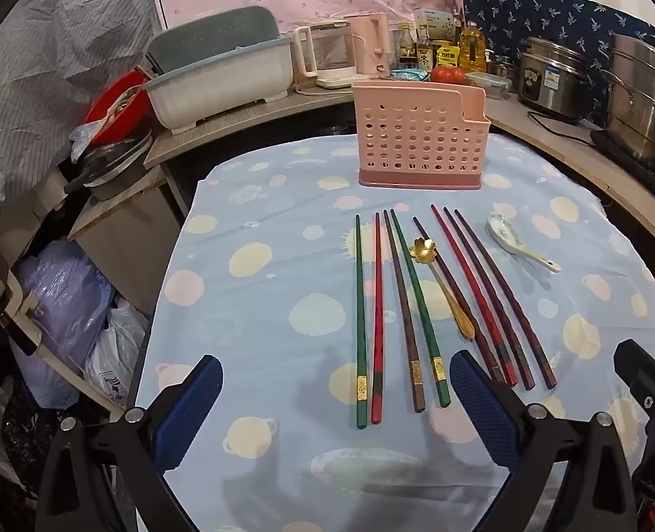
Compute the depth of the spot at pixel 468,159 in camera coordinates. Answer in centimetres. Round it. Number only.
33
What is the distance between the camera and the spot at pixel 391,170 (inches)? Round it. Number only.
14
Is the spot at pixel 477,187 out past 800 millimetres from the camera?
nope
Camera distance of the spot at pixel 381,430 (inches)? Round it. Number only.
7
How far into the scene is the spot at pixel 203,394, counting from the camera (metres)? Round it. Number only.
0.09
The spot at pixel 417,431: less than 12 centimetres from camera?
nope
